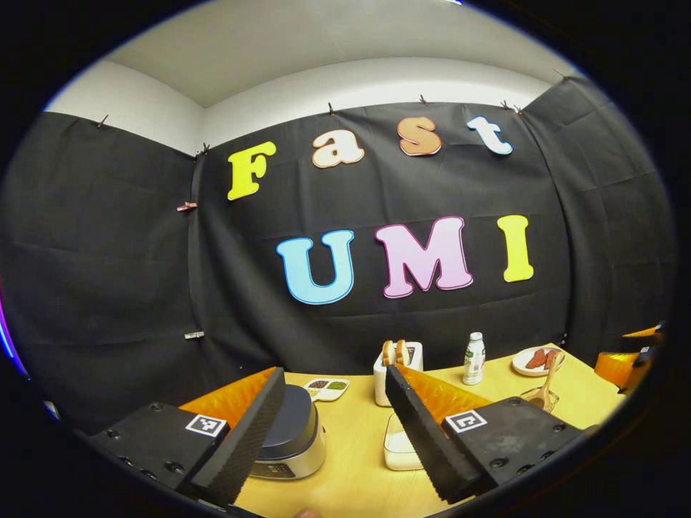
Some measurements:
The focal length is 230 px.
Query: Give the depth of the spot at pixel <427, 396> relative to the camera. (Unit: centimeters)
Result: Estimated at 9.2 cm.
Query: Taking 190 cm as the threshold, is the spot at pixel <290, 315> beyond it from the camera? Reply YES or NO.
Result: NO
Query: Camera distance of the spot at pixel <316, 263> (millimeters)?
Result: Around 940 mm.
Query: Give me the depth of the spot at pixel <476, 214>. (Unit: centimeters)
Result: Around 78.6 cm.
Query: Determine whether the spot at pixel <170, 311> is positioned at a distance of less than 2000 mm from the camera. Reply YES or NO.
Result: YES
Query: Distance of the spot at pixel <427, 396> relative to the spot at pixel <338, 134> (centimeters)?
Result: 117.1 cm
